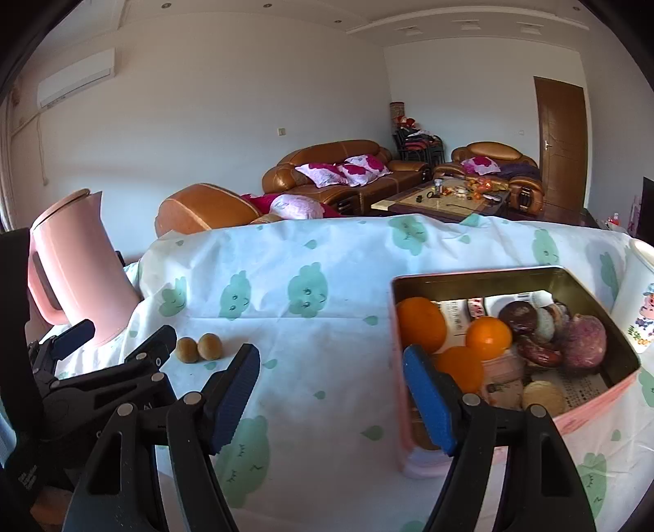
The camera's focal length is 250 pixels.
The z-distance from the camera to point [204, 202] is 1.1 meters.
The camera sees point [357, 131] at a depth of 3.2 meters.
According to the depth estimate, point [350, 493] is 0.1 meters from the camera.
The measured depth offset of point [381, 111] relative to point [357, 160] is 0.7 meters.
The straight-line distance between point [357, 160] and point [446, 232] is 2.9 meters.
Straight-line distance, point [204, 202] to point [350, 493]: 1.3 meters.
